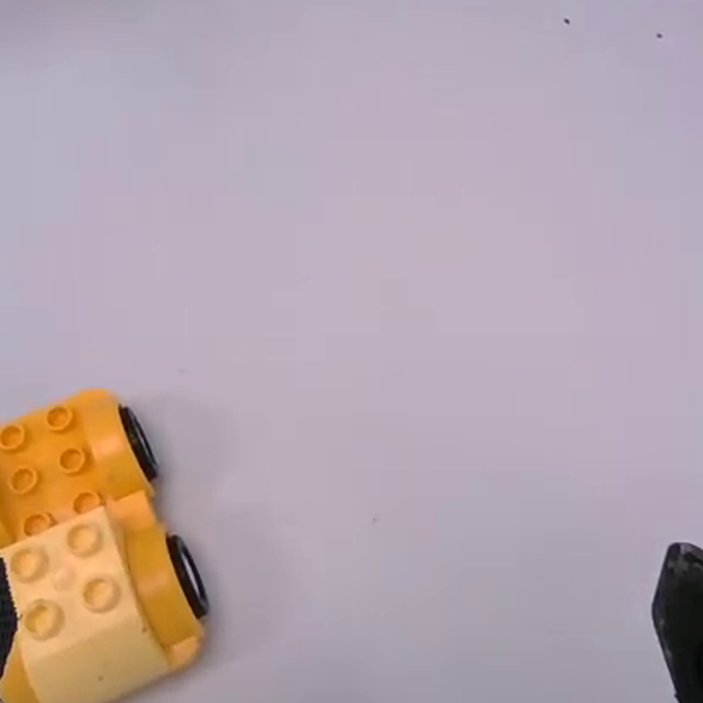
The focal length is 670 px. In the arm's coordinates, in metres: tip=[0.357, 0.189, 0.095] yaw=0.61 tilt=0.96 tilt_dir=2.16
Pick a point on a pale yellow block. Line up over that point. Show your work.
Pale yellow block: pixel (89, 608)
Spot straight below the gripper: (326, 657)
Error right in the picture ≈ -0.062 m
Error up in the picture ≈ 0.009 m
Picture right, in the arm's axes = (cos(yaw), sin(yaw)) = (cos(0.61), sin(0.61)) = (0.820, 0.573)
Picture up, in the arm's axes = (-sin(yaw), cos(yaw)) = (-0.573, 0.820)
Move = error right × picture right + error up × picture up = -0.062 × (0.820, 0.573) + 0.009 × (-0.573, 0.820) = (-0.056, -0.028) m
New position = tip + move = (0.357, 0.189) + (-0.056, -0.028) = (0.301, 0.161) m
Distance to move = √((-0.056)² + (-0.028)²) = 0.063 m
Lined up before moving (within 0.02 m)? 0.063 ≥ 0.02, so no
